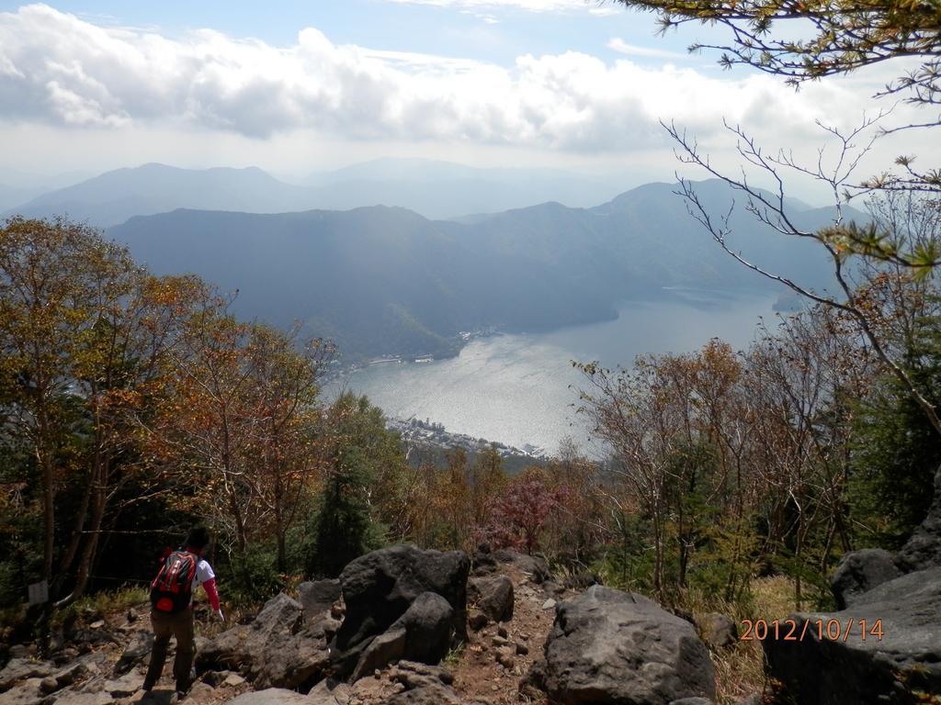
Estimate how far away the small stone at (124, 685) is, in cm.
580.9
